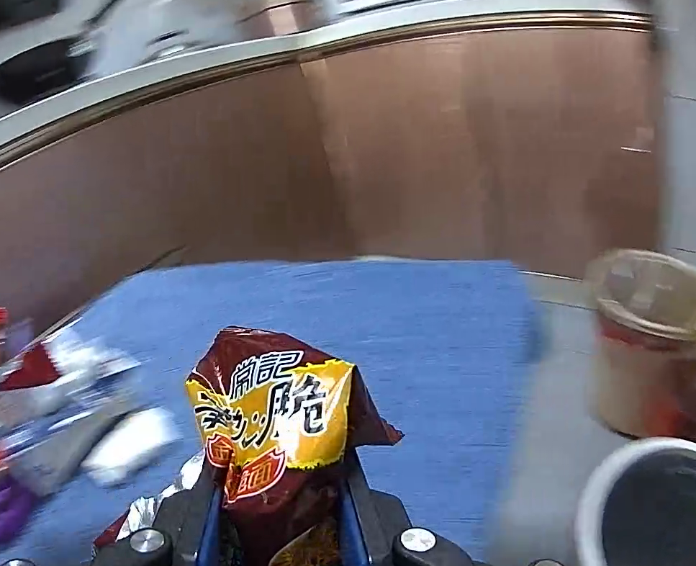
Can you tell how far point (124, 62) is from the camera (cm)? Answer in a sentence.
In camera coordinates, point (124, 62) has a depth of 124.2 cm.

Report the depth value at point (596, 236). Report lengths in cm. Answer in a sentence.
The distance between the lens and point (596, 236) is 99.8 cm.

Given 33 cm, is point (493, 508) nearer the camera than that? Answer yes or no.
yes

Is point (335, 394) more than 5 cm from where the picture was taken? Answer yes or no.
yes

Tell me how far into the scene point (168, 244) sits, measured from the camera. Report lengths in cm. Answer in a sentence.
From the viewpoint of this photo, point (168, 244) is 85.7 cm away.

